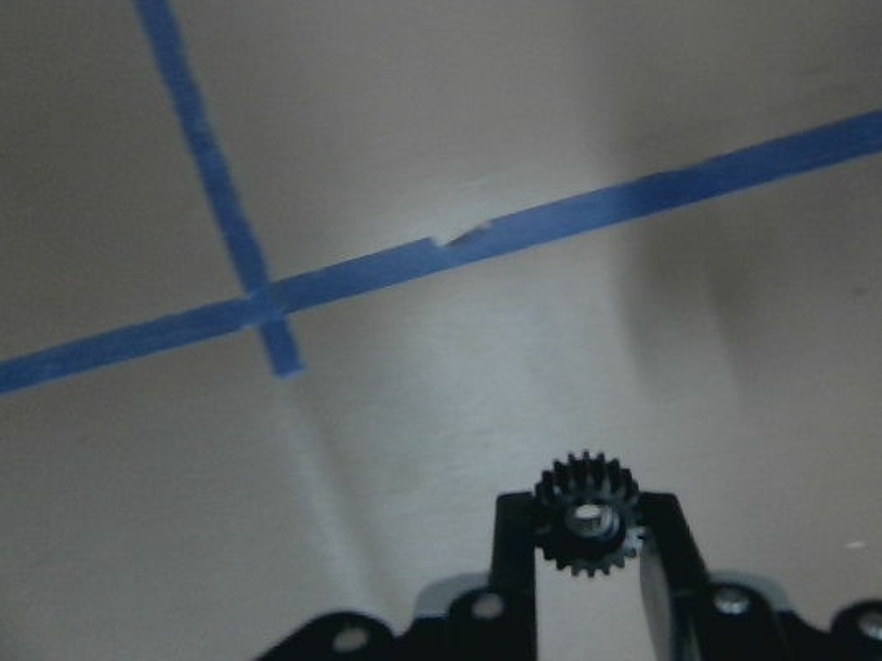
Operator: If I'm looking through this camera, how far away is the bearing gear, in inches? No need to be exact.
Robot: 6 in.
Operator: Compared to 1.3 in, is the bearing gear wider?
Robot: No.
